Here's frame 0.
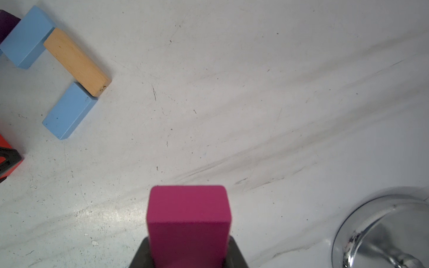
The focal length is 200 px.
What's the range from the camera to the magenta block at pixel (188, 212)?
The range from the camera to the magenta block at pixel (188, 212) is 7 centimetres.

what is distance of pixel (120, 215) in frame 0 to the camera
The camera sees pixel (120, 215) in frame 0 at a depth of 24 centimetres.

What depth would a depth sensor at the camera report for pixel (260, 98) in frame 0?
Pixel (260, 98) in frame 0 has a depth from the camera of 25 centimetres.

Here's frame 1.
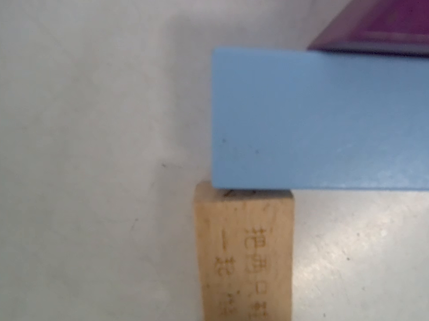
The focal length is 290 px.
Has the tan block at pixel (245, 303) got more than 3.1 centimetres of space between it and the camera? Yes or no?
yes

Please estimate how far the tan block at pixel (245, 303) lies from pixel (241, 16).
Taking depth into account, the tan block at pixel (245, 303) and pixel (241, 16) are 6 centimetres apart.

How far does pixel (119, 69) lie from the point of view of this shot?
Pixel (119, 69) appears at a camera distance of 7 centimetres.

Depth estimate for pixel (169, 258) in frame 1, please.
The camera sees pixel (169, 258) in frame 1 at a depth of 9 centimetres.

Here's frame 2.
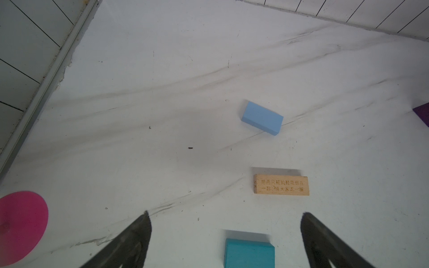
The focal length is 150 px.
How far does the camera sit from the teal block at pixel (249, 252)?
In camera coordinates, the teal block at pixel (249, 252) has a depth of 18 centimetres.

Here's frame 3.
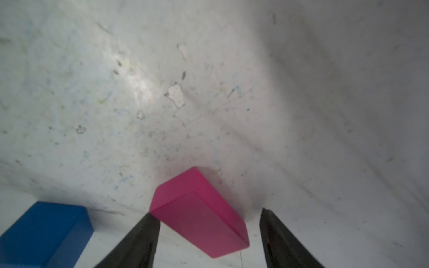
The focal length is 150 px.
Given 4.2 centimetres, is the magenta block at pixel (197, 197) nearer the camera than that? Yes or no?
no

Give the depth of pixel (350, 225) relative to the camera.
In this image, the depth of pixel (350, 225) is roughly 11 centimetres.

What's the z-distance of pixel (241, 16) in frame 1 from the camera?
The camera is separated from pixel (241, 16) in frame 1 by 7 centimetres.

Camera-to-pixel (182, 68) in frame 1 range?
Along the camera's viewing axis, pixel (182, 68) in frame 1 is 7 centimetres out.

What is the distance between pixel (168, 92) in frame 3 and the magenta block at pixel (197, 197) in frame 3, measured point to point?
The real-world distance between pixel (168, 92) in frame 3 and the magenta block at pixel (197, 197) in frame 3 is approximately 5 centimetres.

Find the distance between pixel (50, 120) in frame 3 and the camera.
Pixel (50, 120) in frame 3 has a depth from the camera of 7 centimetres.

